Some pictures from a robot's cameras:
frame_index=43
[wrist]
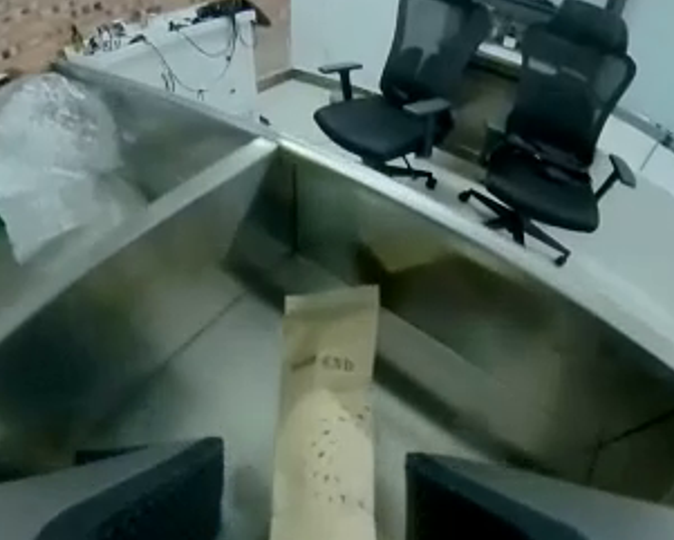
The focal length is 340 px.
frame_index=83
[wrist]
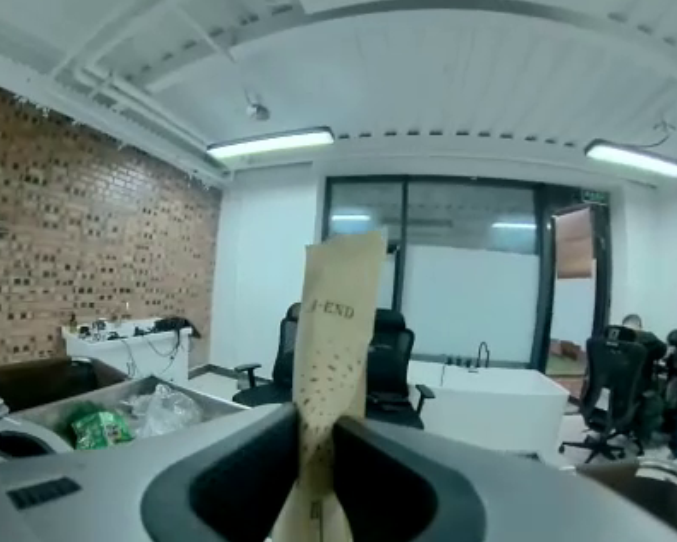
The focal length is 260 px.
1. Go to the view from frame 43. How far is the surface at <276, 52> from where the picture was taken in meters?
2.73 m
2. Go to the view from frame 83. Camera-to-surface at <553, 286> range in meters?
2.54 m
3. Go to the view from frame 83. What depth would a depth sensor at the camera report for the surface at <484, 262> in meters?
2.74 m
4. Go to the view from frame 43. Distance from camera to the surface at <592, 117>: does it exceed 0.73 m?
yes
